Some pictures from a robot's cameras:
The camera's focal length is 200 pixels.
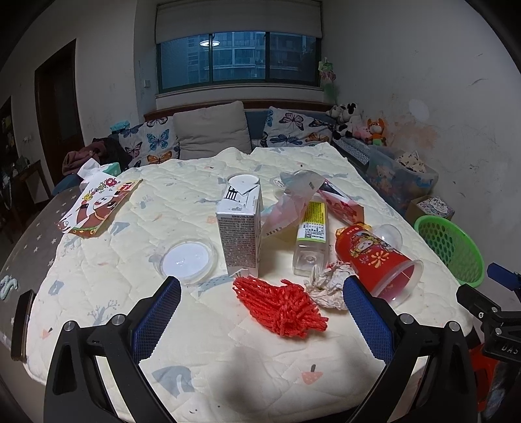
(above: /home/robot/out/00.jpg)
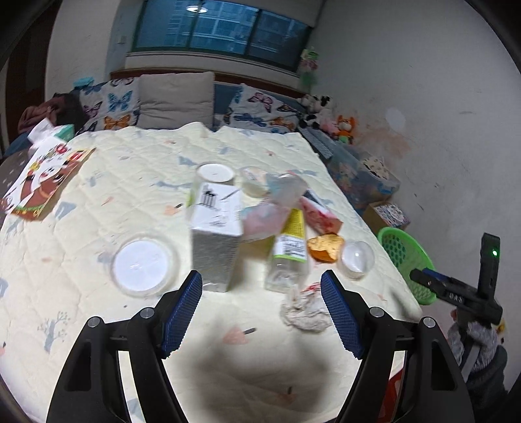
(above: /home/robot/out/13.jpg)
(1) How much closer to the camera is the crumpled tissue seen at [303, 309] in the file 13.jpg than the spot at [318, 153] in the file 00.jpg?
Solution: 45.2cm
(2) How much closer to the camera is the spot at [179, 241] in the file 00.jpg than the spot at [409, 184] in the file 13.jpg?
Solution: 62.9cm
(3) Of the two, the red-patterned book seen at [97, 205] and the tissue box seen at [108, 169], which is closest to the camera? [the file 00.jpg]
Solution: the red-patterned book
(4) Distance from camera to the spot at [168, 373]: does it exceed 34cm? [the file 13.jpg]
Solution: nope
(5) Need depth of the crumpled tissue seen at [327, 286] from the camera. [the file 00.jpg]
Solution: 20.8cm
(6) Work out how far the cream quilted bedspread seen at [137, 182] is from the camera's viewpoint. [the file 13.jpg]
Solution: 31.9cm
